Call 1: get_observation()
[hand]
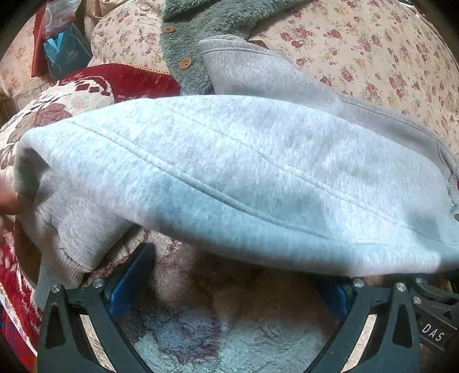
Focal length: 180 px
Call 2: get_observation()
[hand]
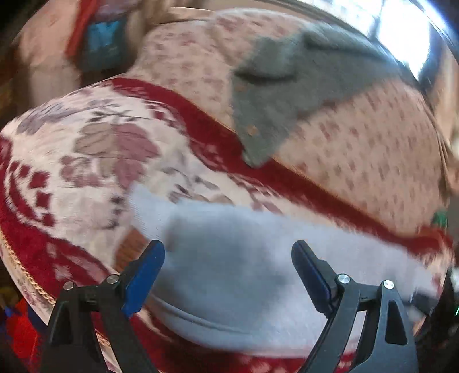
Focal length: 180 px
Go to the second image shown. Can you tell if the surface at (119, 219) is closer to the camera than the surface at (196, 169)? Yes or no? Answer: yes
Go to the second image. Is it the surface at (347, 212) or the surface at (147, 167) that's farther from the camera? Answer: The surface at (347, 212), I'd say.
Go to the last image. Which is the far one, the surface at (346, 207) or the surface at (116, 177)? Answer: the surface at (346, 207)
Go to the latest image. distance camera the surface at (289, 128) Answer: 410 millimetres from the camera.
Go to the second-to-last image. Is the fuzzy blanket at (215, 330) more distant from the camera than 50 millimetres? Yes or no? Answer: yes
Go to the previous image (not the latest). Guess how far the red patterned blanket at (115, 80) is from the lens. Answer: It's about 269 millimetres away.
